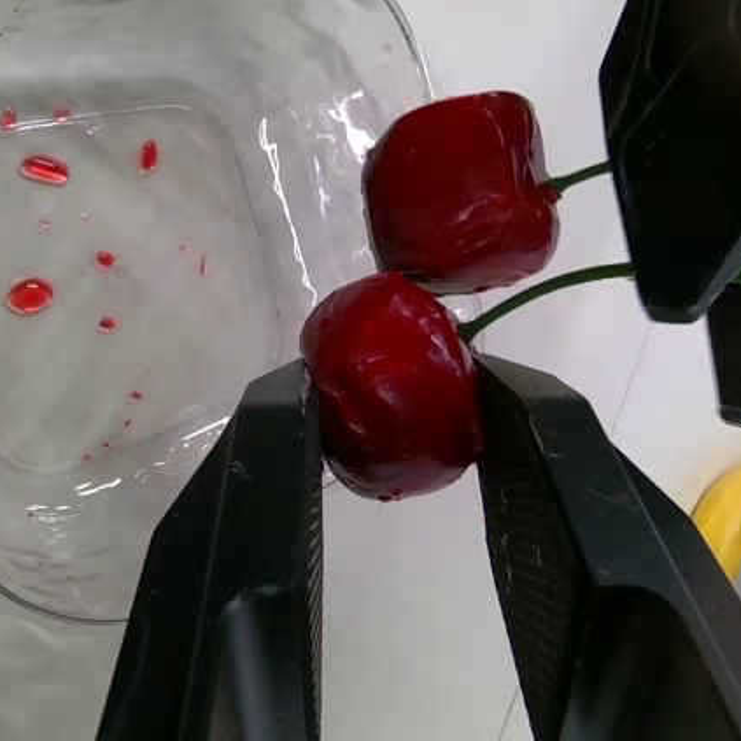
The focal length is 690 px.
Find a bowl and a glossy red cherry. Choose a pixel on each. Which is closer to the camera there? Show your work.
Bowl: at (77, 163), depth ≈ 20.5 cm
Glossy red cherry: at (393, 368), depth ≈ 8.7 cm
Comparison: 8.7 < 20.5
Closer to the camera: glossy red cherry
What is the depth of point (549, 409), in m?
0.076
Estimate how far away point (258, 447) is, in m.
0.071
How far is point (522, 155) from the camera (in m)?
0.096
